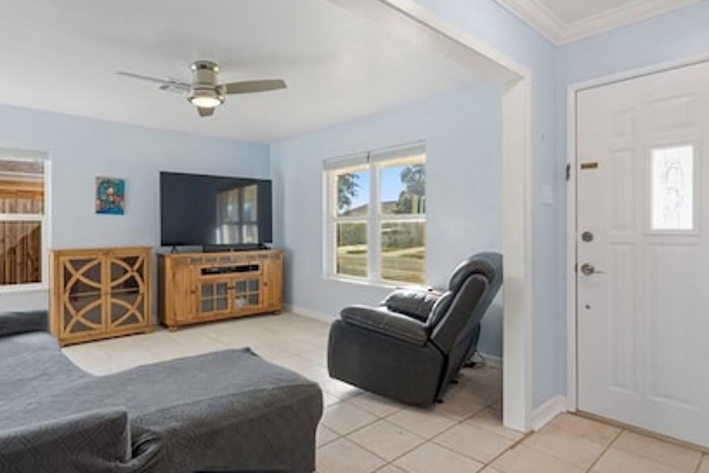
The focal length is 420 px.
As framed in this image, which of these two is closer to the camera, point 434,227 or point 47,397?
point 47,397

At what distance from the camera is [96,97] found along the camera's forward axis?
3.58 meters

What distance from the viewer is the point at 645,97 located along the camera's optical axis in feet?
7.95

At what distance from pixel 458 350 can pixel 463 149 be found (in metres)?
1.90

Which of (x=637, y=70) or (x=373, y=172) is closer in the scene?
(x=637, y=70)

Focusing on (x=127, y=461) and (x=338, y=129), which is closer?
(x=127, y=461)

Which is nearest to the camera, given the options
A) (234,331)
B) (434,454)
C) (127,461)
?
(127,461)

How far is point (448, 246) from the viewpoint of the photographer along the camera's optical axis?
4.02 metres

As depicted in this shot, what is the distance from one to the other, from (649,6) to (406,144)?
2.25 metres

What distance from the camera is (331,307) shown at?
16.6ft

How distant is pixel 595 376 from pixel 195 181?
427 centimetres

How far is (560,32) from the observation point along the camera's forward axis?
2618 millimetres

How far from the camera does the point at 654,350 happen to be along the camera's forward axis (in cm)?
242

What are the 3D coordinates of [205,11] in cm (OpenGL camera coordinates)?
(-82, 122, -221)

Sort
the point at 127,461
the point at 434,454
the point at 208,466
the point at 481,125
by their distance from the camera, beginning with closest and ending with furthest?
the point at 127,461 < the point at 208,466 < the point at 434,454 < the point at 481,125

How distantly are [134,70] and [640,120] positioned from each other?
3.27 metres

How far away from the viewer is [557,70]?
2721 mm

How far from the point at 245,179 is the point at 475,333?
11.4ft

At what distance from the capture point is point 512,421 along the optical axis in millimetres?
2466

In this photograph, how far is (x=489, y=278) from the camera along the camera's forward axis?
8.64ft

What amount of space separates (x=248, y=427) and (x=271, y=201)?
4370mm

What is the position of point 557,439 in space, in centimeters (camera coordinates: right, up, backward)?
(107, -109, -238)

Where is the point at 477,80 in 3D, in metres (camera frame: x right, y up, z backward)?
(1.00, 1.31, -3.64)
